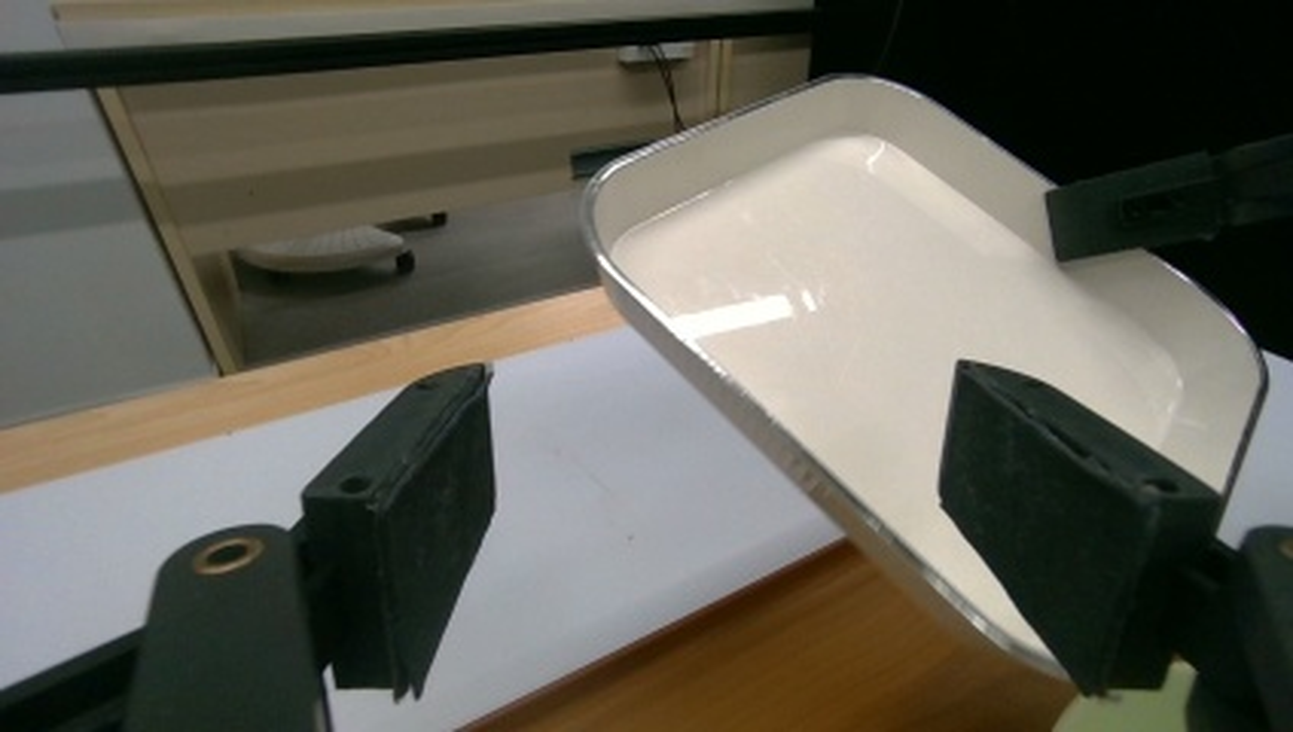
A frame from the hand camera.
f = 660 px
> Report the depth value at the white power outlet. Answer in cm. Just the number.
140.1
